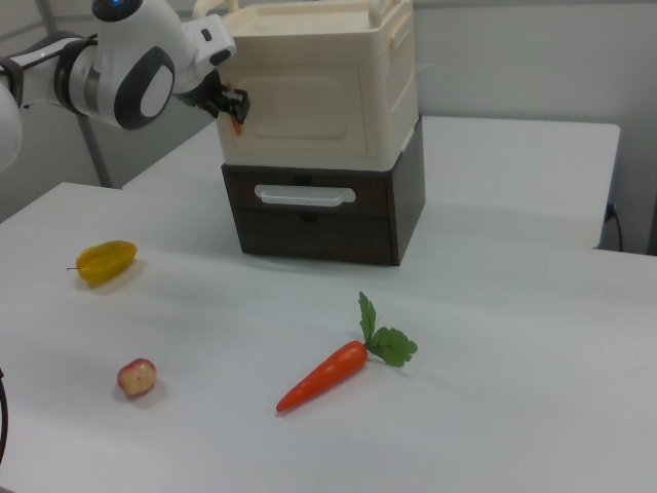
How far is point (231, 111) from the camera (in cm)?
104.3
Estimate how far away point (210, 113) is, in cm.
110.1
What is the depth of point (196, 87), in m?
0.940
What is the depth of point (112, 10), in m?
0.764
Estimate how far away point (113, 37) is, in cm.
77.1
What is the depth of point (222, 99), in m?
0.998
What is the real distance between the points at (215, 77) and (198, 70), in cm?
6.6
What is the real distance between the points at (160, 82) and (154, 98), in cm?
2.2
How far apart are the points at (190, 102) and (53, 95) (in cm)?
21.1
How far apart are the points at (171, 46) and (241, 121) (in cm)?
27.2
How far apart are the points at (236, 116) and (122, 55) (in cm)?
30.0
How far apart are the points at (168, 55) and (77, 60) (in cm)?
11.5
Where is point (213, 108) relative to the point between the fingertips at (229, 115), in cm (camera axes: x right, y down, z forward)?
-2.8, -1.1, -0.7
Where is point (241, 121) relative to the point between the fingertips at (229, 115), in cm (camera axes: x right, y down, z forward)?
2.5, 1.5, -1.8
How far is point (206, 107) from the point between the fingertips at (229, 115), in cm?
4.5
